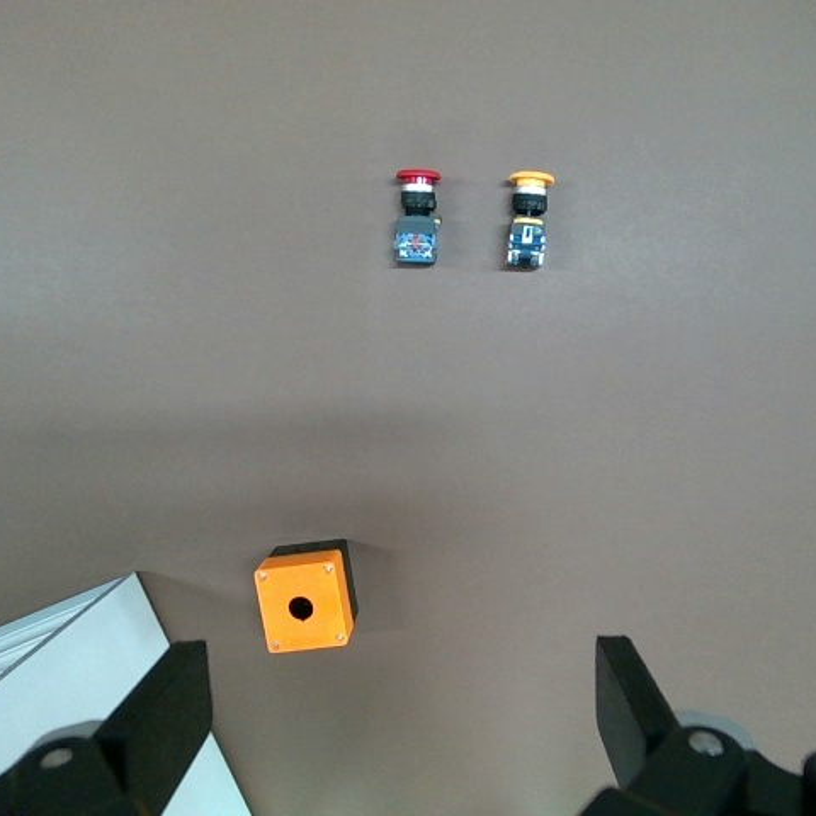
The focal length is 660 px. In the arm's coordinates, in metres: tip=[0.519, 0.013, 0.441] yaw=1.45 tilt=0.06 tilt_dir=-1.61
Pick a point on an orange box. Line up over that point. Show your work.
Orange box: at (303, 582)
Where the gripper would land: (459, 416)
Error right in the picture ≈ -0.134 m
Error up in the picture ≈ -0.137 m
Picture right, in the arm's axes = (cos(yaw), sin(yaw)) = (cos(1.45), sin(1.45)) = (0.121, 0.993)
Picture up, in the arm's axes = (-sin(yaw), cos(yaw)) = (-0.993, 0.121)
Move = error right × picture right + error up × picture up = -0.134 × (0.121, 0.993) + (-0.137) × (-0.993, 0.121) = (0.120, -0.150) m
Goal = tip + move = (0.519, 0.013) + (0.120, -0.150) = (0.639, -0.137) m
Distance to move = √(0.120² + (-0.150)²) = 0.192 m
Lined up before moving (within 0.02 m)? 0.192 ≥ 0.02, so no
